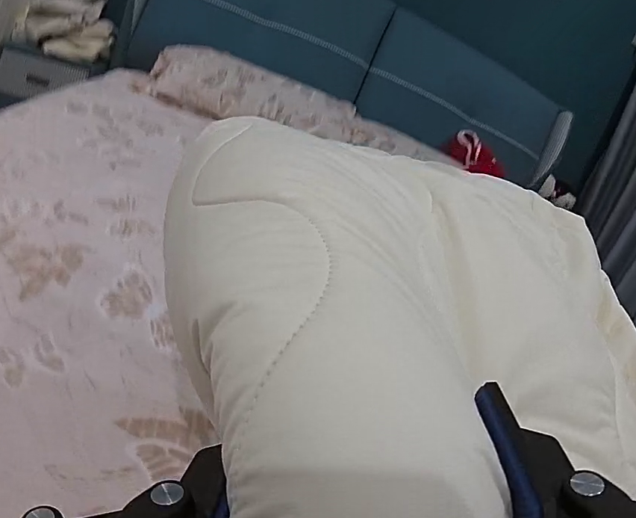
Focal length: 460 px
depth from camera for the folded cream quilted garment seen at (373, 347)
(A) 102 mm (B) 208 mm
A
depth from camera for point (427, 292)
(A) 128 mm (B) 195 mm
A
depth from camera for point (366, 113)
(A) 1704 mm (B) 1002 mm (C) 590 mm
A
